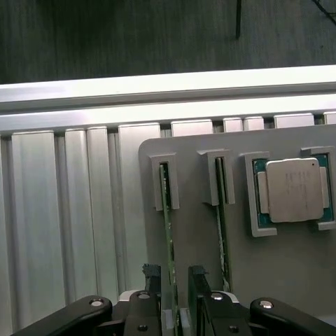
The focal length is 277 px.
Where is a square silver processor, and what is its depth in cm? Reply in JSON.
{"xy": [292, 189], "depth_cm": 18.8}
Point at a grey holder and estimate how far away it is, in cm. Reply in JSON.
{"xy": [302, 280], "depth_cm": 20.0}
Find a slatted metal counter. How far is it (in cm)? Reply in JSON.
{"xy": [35, 211], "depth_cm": 20.2}
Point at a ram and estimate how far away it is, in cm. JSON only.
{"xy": [167, 230], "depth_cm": 17.6}
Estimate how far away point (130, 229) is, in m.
0.20
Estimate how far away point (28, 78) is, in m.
1.03
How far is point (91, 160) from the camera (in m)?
0.20
